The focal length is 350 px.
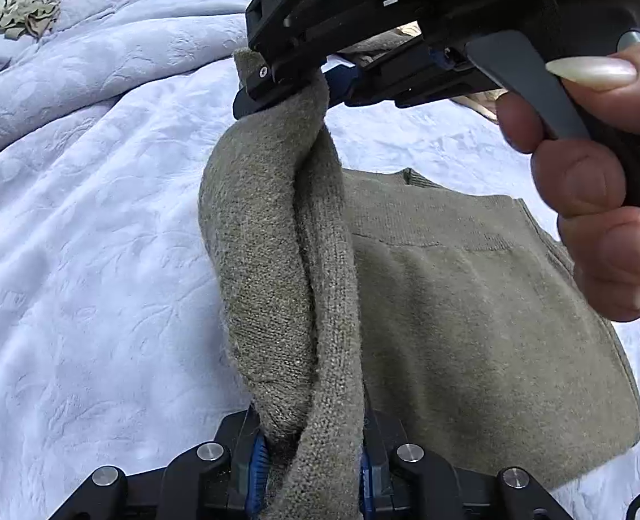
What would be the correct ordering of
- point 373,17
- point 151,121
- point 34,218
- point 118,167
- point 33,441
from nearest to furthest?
point 373,17 → point 33,441 → point 34,218 → point 118,167 → point 151,121

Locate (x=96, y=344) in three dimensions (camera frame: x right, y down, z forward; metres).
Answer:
(-0.142, 0.050, 0.183)

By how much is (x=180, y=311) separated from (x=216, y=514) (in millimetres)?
172

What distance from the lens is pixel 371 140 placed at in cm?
38.9

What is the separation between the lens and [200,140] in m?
0.324

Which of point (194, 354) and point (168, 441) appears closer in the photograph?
point (168, 441)

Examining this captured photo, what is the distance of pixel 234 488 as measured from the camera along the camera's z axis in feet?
0.210

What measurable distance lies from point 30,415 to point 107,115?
0.338 metres

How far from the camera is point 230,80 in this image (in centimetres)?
42.4

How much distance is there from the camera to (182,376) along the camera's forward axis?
0.186m

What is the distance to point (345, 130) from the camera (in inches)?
15.41

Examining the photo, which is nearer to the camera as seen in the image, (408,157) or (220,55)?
(408,157)

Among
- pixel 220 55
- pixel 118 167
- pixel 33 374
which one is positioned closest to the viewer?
pixel 33 374

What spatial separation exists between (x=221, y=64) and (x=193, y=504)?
1.883ft

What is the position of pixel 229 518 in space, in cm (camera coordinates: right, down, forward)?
(-2.0, 5.6, 5.9)

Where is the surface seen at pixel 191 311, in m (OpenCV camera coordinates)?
(-0.084, 0.033, 0.217)

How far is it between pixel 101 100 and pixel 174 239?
0.933 ft

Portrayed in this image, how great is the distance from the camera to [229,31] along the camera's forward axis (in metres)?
0.500

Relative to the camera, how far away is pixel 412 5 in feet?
0.242

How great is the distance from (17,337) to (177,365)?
12.2 centimetres

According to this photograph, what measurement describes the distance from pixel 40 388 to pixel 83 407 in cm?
3.5

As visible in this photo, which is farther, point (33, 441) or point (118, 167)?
point (118, 167)

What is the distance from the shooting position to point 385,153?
37.8 centimetres
